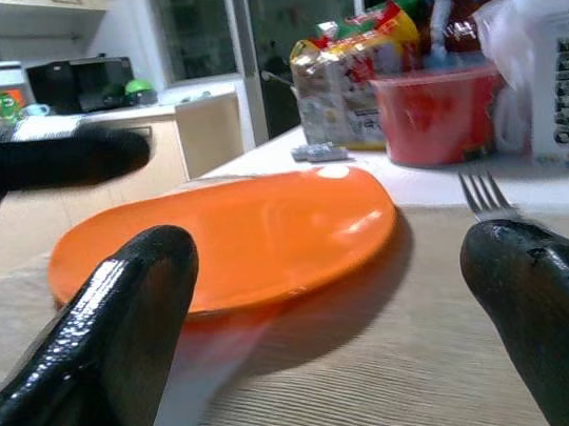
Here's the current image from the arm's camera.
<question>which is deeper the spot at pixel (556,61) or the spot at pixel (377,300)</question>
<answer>The spot at pixel (556,61), it's more distant.</answer>
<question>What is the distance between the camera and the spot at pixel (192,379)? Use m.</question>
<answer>Roughly 0.161 m from the viewpoint.</answer>
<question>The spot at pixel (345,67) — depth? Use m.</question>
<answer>It's 0.487 m away.</answer>
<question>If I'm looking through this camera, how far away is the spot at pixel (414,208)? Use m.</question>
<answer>0.294 m.</answer>
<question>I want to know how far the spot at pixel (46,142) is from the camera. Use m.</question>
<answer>Depth: 0.178 m.</answer>
